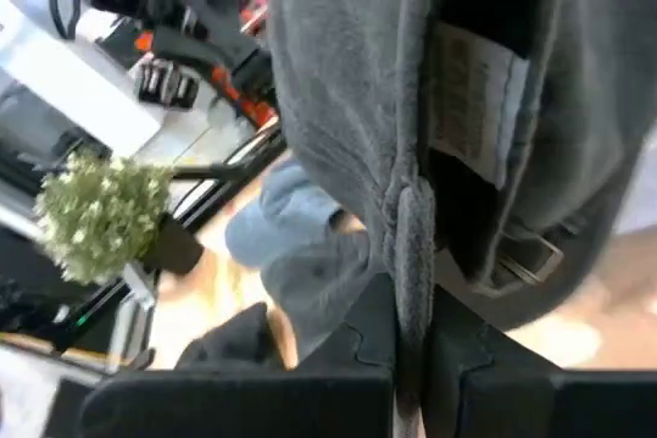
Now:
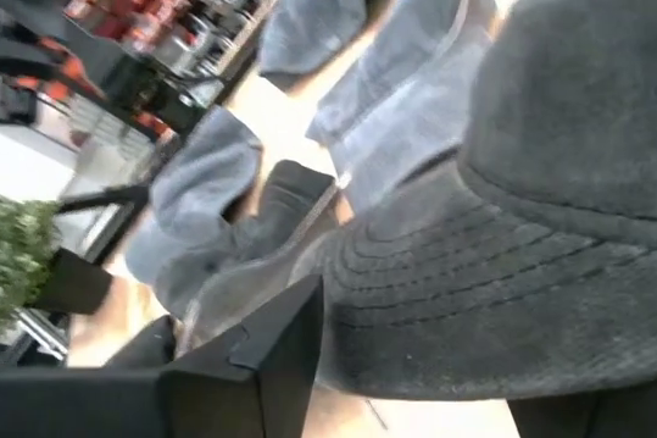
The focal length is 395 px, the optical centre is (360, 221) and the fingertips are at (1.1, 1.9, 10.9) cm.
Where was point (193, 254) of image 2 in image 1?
[301, 254]
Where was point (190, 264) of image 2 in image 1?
[299, 263]
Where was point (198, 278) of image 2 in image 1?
[308, 281]
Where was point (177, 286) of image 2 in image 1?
[289, 283]
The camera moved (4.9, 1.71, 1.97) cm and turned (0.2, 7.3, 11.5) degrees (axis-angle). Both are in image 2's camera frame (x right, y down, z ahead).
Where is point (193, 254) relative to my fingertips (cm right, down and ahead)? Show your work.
In image 1: (301, 254)
Lens distortion: small
Corrected for the turn = (301, 254) rotated by (-0.2, -7.3, -11.5) degrees = (257, 273)
Shift in x = 257 - 193 = 64 px
Pixels from centre = 257 - 360 = -103 px
Depth = (focal length * move right - pixels from centre * move ahead) / shift = (395 * 4.9 - (-103) * 1.97) / 64 = (1935.5 - (-202.91)) / 64 = 2138.41 / 64 = 33.4 cm
Right of the camera = (x - centre x) * depth / focal length = (193 - 360) * 33.4 / 395 = -14.1 cm
Down from the camera = (y - centre y) * depth / focal length = (254 - 221) * 33.4 / 395 = 2.8 cm
Offset = (right, down, depth) - fingertips = (-14.1, 2.8, 33.4) - (1.1, 1.9, 10.9) = (-15.2, 0.9, 22.5) cm
Between the fingers? no
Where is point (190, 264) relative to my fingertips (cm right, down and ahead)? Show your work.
In image 1: (299, 263)
Lens distortion: small
Corrected for the turn = (299, 263) rotated by (-0.2, -7.3, -11.5) degrees = (257, 282)
Shift in x = 257 - 190 = 67 px
Pixels from centre = 257 - 360 = -103 px
Depth = (focal length * move right - pixels from centre * move ahead) / shift = (395 * 4.9 - (-103) * 1.97) / 67 = (1935.5 - (-202.91)) / 67 = 2138.41 / 67 = 31.9 cm
Right of the camera = (x - centre x) * depth / focal length = (190 - 360) * 31.9 / 395 = -13.7 cm
Down from the camera = (y - centre y) * depth / focal length = (264 - 221) * 31.9 / 395 = 3.5 cm
Offset = (right, down, depth) - fingertips = (-13.7, 3.5, 31.9) - (1.1, 1.9, 10.9) = (-14.8, 1.6, 21.0) cm
Between the fingers? no
